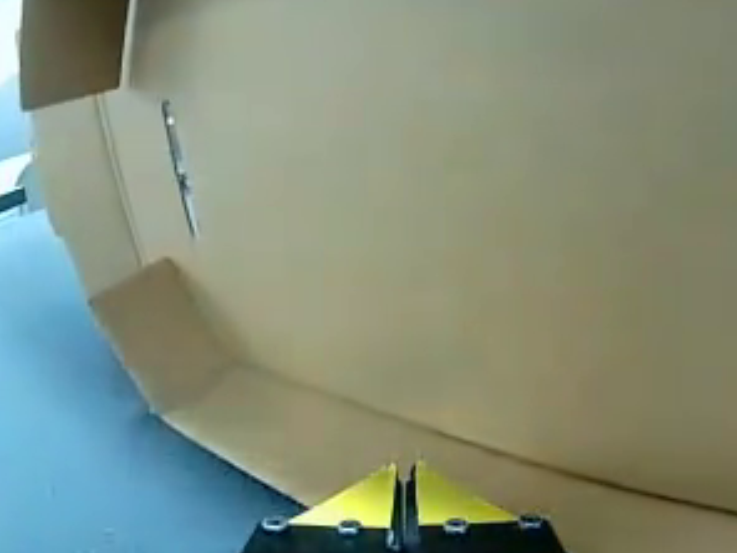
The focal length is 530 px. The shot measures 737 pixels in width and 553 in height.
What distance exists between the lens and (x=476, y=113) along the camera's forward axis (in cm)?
9.2

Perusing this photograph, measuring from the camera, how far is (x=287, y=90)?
4.63 inches

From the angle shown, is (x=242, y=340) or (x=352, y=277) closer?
(x=352, y=277)

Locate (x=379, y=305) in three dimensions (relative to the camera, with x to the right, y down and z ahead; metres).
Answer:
(0.003, 0.007, 0.123)

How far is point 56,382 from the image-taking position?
7.05 inches

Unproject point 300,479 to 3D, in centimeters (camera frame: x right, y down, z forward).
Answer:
(-1.7, 4.8, 11.7)

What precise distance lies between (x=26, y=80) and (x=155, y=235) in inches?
2.87

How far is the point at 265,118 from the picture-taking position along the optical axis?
125 millimetres

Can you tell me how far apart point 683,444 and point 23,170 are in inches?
66.85

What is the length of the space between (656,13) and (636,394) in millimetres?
70

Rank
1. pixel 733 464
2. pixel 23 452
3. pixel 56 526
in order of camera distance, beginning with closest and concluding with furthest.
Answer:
pixel 733 464
pixel 56 526
pixel 23 452

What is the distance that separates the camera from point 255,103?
125 mm

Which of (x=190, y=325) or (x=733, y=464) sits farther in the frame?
(x=190, y=325)

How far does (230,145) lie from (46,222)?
0.479 m

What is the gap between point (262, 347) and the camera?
15.8 centimetres

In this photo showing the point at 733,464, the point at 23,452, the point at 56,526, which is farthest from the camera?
the point at 23,452

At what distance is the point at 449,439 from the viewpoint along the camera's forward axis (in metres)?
0.124

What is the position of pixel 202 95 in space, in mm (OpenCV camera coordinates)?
(-47, -51, 137)

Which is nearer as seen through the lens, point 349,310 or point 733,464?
point 733,464

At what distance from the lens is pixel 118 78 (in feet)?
0.514

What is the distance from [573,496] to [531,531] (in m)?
0.026

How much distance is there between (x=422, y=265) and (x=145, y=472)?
0.095 m

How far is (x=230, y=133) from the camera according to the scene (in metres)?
0.134
